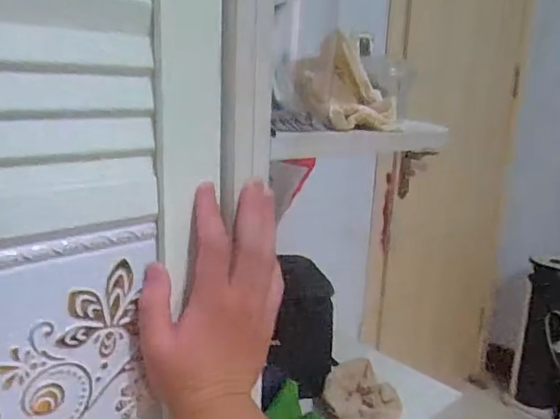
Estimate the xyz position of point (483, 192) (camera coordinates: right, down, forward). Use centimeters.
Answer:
(73.5, -6.1, 186.7)

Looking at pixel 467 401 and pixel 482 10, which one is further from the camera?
pixel 467 401

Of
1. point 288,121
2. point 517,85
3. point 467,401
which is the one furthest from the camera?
point 467,401

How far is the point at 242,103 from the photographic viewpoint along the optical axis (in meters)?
0.351

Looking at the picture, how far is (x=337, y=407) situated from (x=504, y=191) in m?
1.379

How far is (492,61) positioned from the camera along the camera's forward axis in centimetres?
166.5

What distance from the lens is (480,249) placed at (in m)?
2.000

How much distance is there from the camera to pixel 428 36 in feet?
5.485

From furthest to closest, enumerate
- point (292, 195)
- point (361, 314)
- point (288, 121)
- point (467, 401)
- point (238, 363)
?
point (467, 401) → point (361, 314) → point (292, 195) → point (288, 121) → point (238, 363)

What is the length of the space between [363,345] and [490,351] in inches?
35.13

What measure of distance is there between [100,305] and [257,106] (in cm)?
16.8

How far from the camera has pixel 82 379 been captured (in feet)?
1.086

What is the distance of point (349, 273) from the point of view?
1438mm

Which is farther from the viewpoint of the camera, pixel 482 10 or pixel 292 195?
pixel 482 10

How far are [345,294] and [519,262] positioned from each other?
82.4cm

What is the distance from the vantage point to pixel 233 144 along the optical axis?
0.356 metres

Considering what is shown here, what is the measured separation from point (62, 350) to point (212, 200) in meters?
0.132

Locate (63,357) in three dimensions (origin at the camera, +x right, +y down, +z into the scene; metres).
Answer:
(-0.134, 0.092, 0.320)

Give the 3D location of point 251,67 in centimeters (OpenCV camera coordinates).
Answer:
(-1.9, -9.6, 34.8)

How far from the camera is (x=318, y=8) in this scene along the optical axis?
3.989 ft

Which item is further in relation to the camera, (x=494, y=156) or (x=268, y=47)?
(x=494, y=156)

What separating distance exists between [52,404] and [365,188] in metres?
1.184

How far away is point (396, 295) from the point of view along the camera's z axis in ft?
7.632
